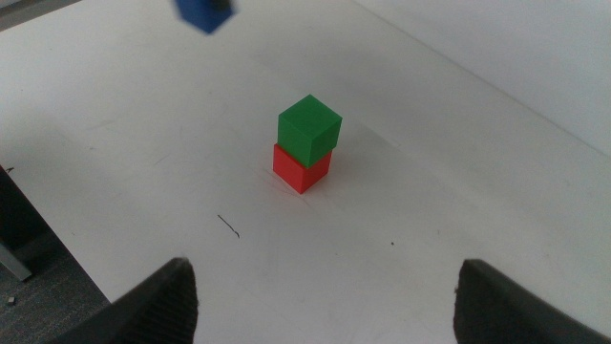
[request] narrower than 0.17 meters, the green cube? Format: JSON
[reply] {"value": true}
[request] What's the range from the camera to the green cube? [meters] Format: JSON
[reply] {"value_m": 0.454}
